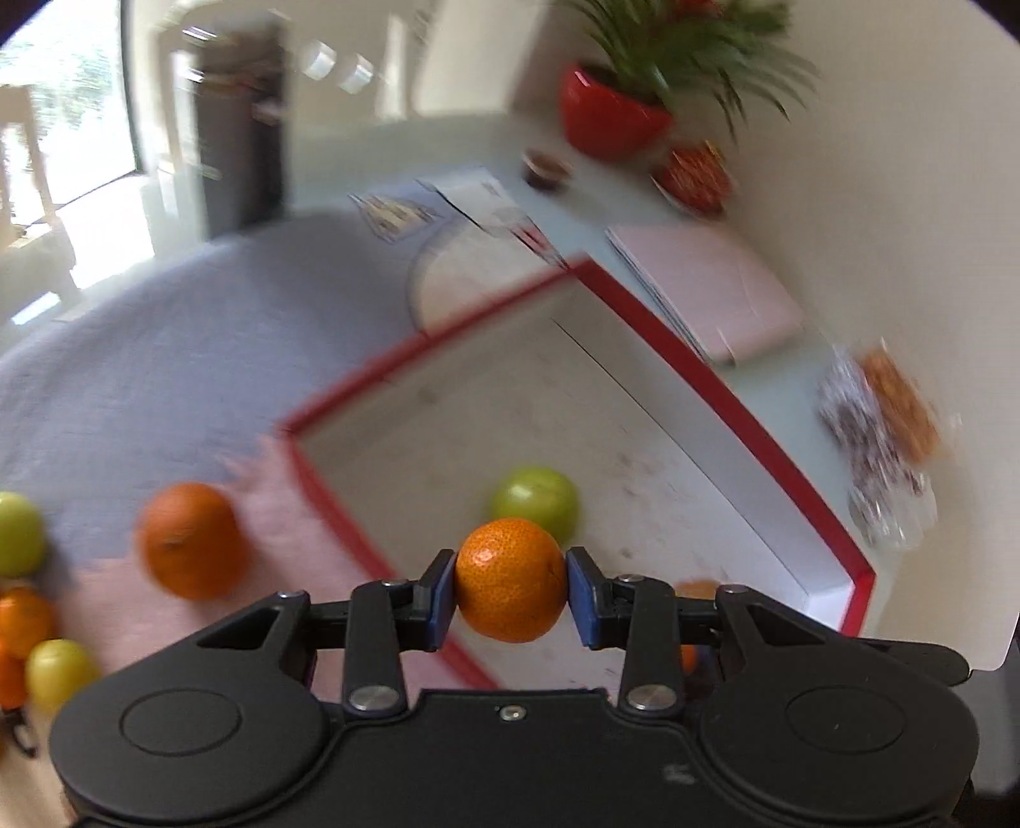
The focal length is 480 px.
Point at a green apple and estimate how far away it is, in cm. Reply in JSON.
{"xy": [535, 499], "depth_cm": 22.8}
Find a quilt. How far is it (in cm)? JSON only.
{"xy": [160, 357], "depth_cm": 23.8}
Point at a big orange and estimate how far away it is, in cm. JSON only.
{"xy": [189, 541], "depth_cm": 16.8}
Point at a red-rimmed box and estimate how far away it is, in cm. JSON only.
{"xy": [732, 407], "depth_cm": 27.6}
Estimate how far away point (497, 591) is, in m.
0.120
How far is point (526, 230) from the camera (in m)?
0.366
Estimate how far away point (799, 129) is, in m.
0.425
